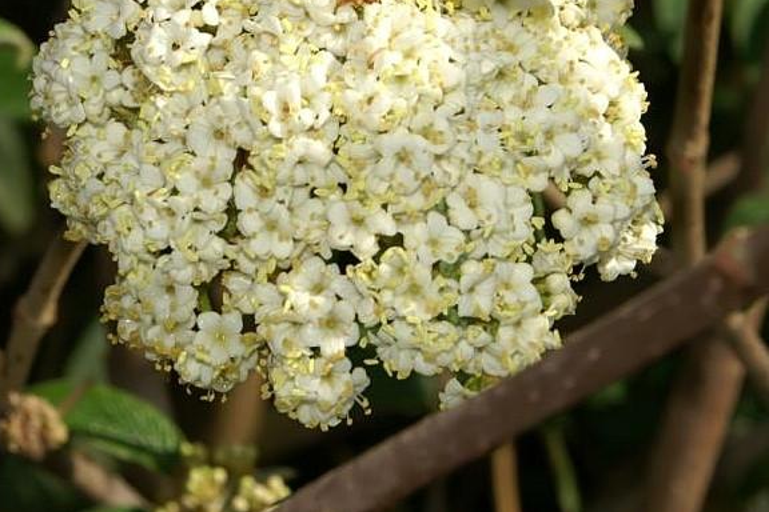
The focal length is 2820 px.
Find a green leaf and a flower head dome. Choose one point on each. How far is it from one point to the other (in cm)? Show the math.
Green leaf: at (115, 422), depth ≈ 56.8 cm
Flower head dome: at (349, 115), depth ≈ 42.5 cm
Offset in the image plane ≈ 7.9 cm
Depth offset = 56.8 - 42.5 = 14.3 cm
Distance = sqrt(offset in the image plane^2 + depth offset^2) = sqrt(7.9^2 + 14.3^2) = 16.3 cm
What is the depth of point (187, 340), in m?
0.439
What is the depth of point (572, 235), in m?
0.436
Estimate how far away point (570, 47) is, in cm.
43.9
